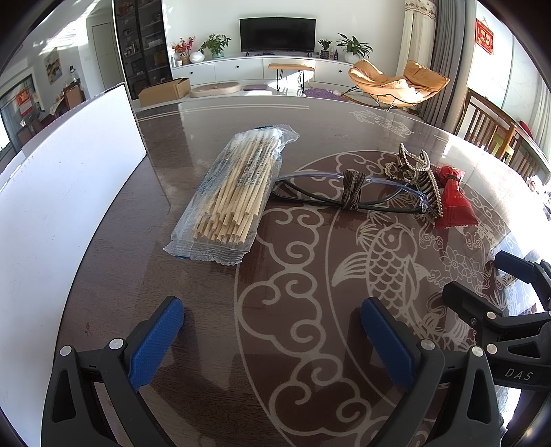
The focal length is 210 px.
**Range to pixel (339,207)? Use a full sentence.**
Pixel (339,207) lies at roughly 16.2 cm from the camera.

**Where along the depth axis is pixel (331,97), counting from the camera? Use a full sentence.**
From where the picture was taken, pixel (331,97) is about 165.6 cm away.

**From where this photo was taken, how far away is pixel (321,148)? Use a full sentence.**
In camera coordinates, pixel (321,148) has a depth of 21.6 cm.

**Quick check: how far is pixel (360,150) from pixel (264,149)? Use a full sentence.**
Measured in 3D, the distance from pixel (360,150) to pixel (264,149) is 13.3 cm.

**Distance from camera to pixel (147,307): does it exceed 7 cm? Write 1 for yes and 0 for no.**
1

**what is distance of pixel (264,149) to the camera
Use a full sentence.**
Pixel (264,149) is at a depth of 15.3 cm.

